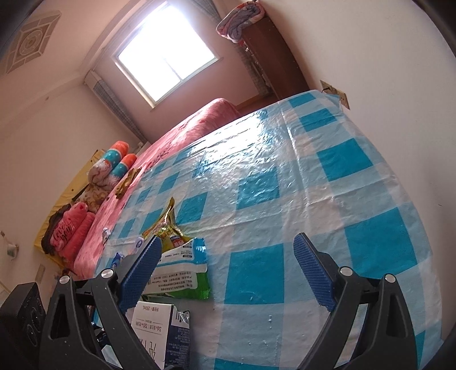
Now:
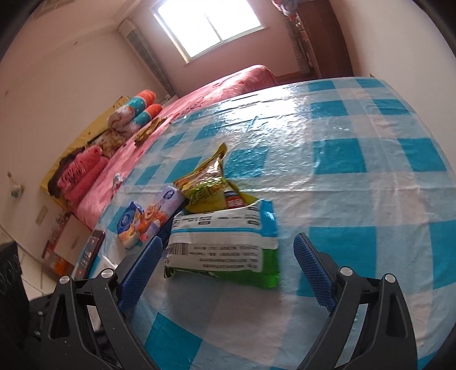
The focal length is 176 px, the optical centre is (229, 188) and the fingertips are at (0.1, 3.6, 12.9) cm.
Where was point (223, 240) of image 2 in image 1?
[169, 270]
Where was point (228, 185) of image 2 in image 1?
[173, 232]
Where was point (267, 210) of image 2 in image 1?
[199, 245]
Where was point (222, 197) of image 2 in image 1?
[169, 241]
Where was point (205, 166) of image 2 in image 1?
[160, 218]
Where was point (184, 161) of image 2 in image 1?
[151, 213]
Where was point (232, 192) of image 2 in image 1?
[176, 236]
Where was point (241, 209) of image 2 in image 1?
[179, 248]
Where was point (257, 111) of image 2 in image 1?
[202, 159]
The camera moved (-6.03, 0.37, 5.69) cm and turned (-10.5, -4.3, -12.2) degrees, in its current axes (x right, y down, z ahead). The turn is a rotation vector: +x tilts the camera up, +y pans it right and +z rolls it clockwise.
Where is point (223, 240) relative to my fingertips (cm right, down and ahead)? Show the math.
In image 1: (169, 270)
Lens distortion: too large to triangulate
Depth ≈ 12.6 cm
Right of the camera = (x − centre x) × depth / focal length = (223 − 229) × 12.6 / 176 = -0.4 cm
Down from the camera = (y − centre y) × depth / focal length = (240 − 188) × 12.6 / 176 = 3.7 cm
From the fingertips = (right, down, depth) − fingertips = (-0.4, 3.7, 12.6) − (0.1, 3.6, 12.9) = (-0.5, 0.1, -0.3) cm
If I closed now, would that point be between the fingertips? yes
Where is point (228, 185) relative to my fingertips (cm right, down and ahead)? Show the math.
In image 1: (173, 232)
Lens distortion: too large to triangulate
Depth ≈ 16.6 cm
Right of the camera = (x − centre x) × depth / focal length = (228 − 229) × 16.6 / 176 = -0.1 cm
Down from the camera = (y − centre y) × depth / focal length = (185 − 188) × 16.6 / 176 = -0.3 cm
From the fingertips = (right, down, depth) − fingertips = (-0.1, -0.3, 16.6) − (0.1, 3.6, 12.9) = (-0.2, -3.9, 3.7) cm
If I closed now, would that point be between the fingertips? no
